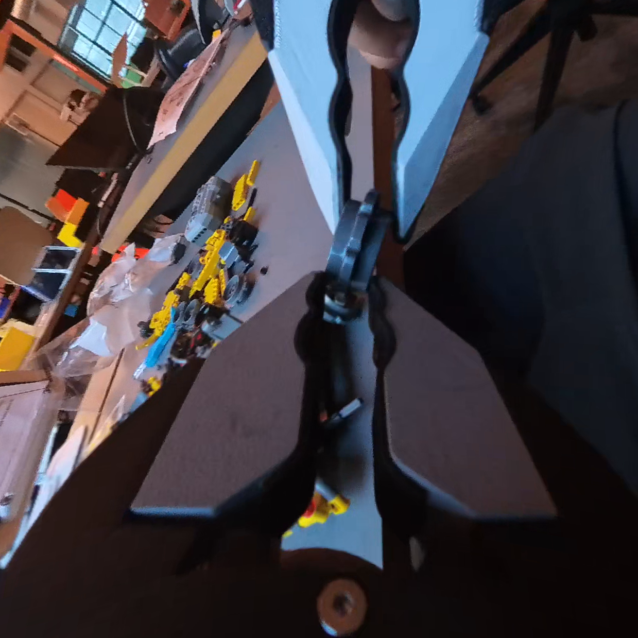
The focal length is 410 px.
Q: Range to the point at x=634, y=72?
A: 36.3 inches
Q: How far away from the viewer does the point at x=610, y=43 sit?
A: 39.4 inches
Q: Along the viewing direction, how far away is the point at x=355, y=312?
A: 5.7 inches
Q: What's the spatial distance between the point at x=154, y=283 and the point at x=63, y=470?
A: 13.0 inches
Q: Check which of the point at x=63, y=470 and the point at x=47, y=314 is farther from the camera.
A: the point at x=47, y=314
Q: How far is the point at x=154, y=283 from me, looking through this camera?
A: 29.5 inches
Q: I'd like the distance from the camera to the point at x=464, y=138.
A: 51.8 inches
